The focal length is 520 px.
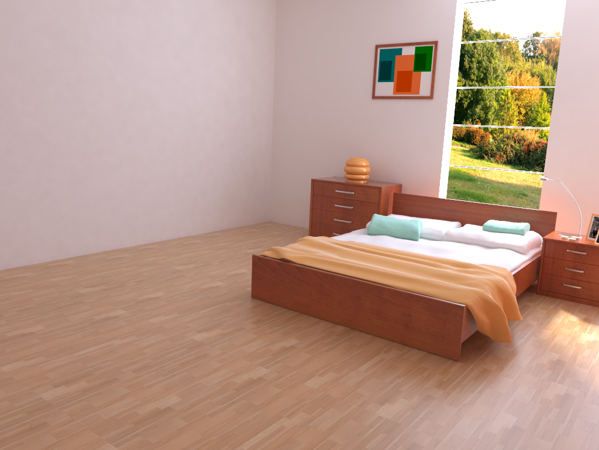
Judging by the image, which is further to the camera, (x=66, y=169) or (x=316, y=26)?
(x=316, y=26)

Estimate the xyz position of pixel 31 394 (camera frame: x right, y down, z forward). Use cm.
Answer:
(-111, 70, 216)

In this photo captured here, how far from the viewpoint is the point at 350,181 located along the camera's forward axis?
5.12 metres

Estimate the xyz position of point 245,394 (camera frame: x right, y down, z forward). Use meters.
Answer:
(-0.23, 0.73, 2.23)

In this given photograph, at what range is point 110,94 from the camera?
435 cm

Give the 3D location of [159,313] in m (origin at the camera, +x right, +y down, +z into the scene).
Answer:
(-0.84, 0.53, 3.13)

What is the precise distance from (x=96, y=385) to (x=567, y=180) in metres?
3.80

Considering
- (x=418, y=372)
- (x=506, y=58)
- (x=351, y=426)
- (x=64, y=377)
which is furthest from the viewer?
(x=506, y=58)

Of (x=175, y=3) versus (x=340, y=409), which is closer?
(x=340, y=409)

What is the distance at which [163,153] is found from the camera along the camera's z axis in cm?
486

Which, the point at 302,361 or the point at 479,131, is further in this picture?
the point at 479,131

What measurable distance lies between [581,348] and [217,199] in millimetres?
3711

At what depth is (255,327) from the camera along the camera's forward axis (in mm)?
2974

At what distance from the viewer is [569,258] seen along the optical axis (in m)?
3.66

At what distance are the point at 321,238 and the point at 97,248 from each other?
2.00 metres

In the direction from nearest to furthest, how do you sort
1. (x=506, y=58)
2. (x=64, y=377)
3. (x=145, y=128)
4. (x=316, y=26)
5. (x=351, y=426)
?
1. (x=351, y=426)
2. (x=64, y=377)
3. (x=145, y=128)
4. (x=316, y=26)
5. (x=506, y=58)

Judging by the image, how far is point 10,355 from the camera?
2492 mm

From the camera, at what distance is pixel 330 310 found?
3.09m

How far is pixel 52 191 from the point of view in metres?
4.08

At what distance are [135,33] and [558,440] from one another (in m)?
4.23

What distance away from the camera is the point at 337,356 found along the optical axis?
8.66 feet

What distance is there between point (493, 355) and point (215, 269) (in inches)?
87.1

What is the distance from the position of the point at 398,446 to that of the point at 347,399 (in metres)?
0.36
